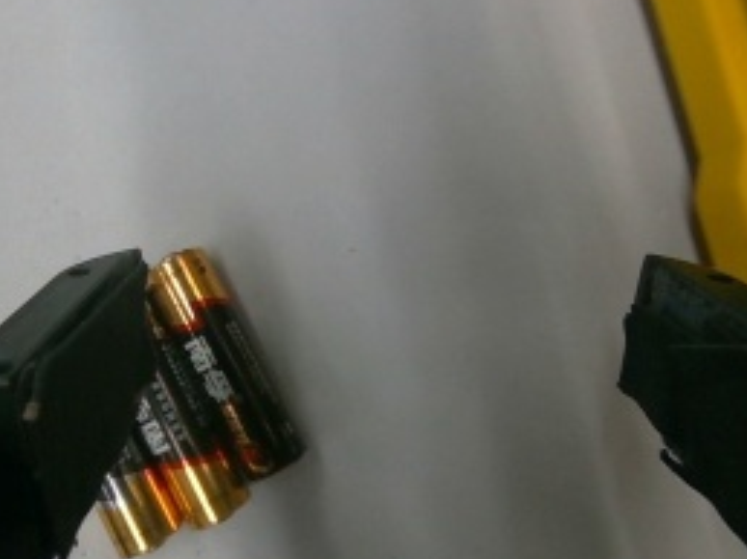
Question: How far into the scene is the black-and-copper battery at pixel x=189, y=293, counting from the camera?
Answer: 0.13 meters

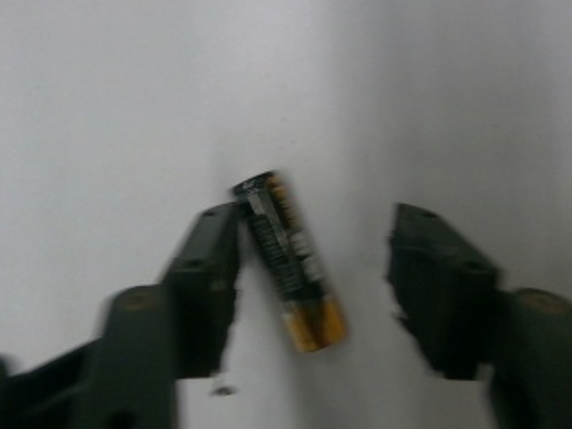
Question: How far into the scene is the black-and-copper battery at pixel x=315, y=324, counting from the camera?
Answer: 0.10 meters

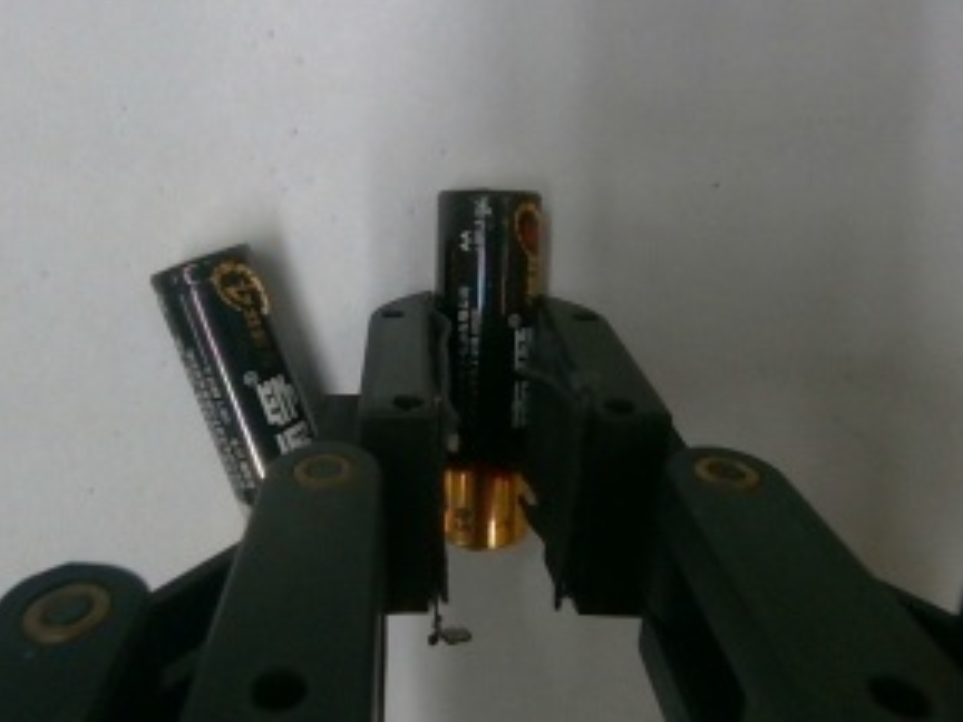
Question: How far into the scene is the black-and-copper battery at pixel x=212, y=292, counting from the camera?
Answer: 0.10 meters

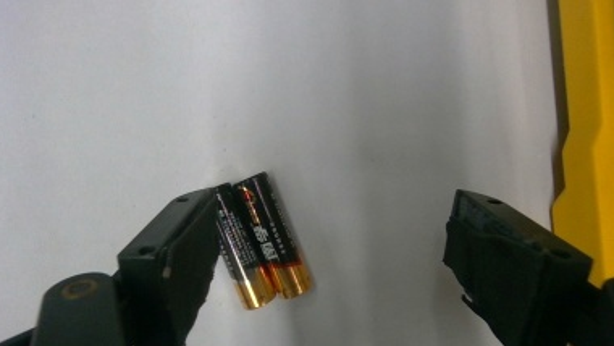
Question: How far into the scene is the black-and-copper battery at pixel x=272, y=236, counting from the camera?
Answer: 0.13 meters

